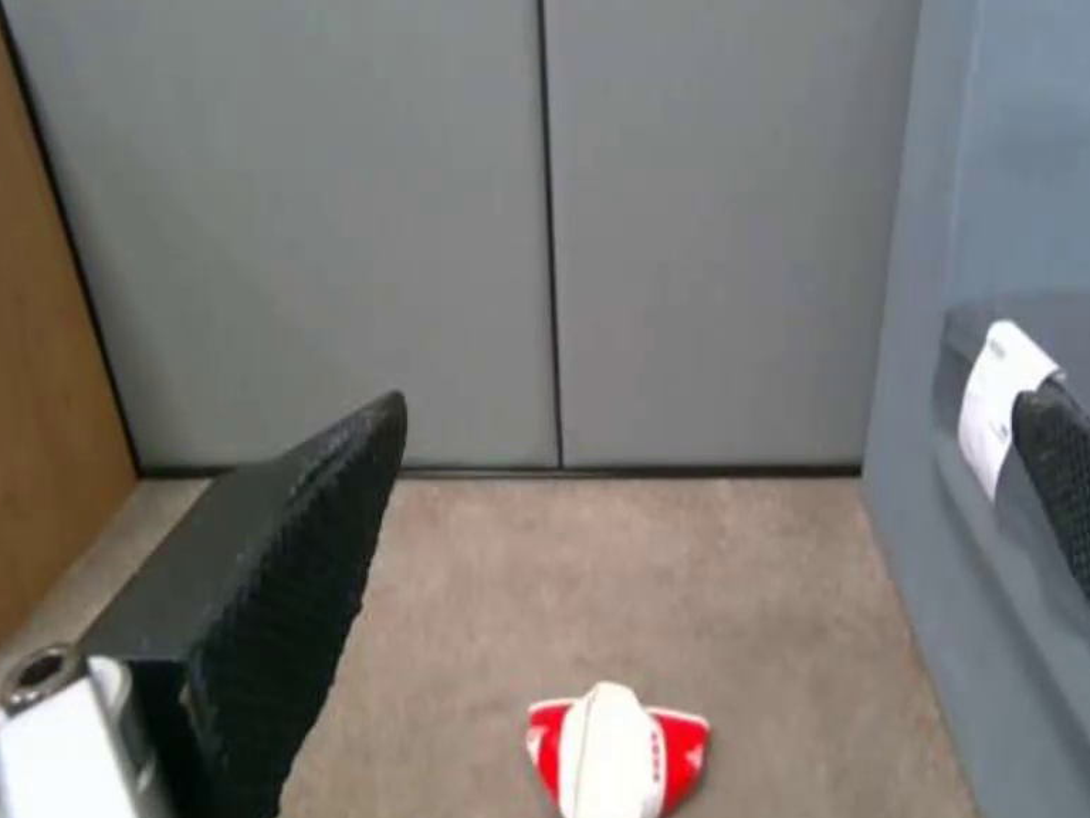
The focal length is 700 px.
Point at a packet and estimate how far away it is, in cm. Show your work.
Pixel: (615, 764)
Endpoints: (526, 734), (687, 799)
Size in the image = sqrt((687 - 526)^2 + (799 - 734)^2) = 174 px
Physical size ≈ 14.9 cm
Depth = focal length * physical size / size in the image = 700 * 14.9 / 174 = 59.9 cm
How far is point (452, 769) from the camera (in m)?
0.627
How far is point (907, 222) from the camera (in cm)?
74.5
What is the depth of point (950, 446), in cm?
58.1
